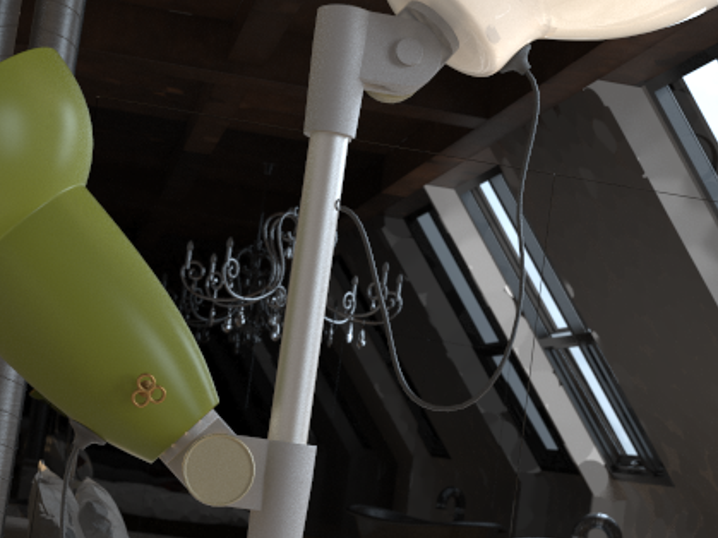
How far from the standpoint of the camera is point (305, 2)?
4600 millimetres

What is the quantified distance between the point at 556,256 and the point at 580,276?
98 millimetres

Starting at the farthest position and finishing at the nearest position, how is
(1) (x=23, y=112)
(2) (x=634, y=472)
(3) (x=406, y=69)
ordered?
(2) (x=634, y=472) > (3) (x=406, y=69) > (1) (x=23, y=112)

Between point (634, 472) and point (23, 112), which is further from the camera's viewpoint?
point (634, 472)

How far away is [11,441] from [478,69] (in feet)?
11.2

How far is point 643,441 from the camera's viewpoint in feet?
15.4

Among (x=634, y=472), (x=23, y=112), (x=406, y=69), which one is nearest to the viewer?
(x=23, y=112)

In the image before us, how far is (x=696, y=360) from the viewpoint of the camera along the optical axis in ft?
15.5

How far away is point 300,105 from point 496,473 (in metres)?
1.25

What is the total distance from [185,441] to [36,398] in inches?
142

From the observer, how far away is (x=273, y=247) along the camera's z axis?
451 centimetres

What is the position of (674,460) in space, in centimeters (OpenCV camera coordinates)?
(97, 59, 469)

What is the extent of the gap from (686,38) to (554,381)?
3.82ft

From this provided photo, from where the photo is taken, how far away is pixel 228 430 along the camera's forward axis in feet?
2.82

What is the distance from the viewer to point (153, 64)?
449 centimetres

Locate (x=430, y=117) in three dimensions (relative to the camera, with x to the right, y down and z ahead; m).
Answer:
(0.22, -0.46, 4.64)

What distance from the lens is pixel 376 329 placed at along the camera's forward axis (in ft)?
14.9

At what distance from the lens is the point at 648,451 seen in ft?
15.4

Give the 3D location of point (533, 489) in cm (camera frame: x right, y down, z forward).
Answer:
(53, 67, 460)

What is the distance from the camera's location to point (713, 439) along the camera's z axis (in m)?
4.73

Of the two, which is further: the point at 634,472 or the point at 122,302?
the point at 634,472

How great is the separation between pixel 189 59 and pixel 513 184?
1.05 meters

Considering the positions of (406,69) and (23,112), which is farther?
(406,69)
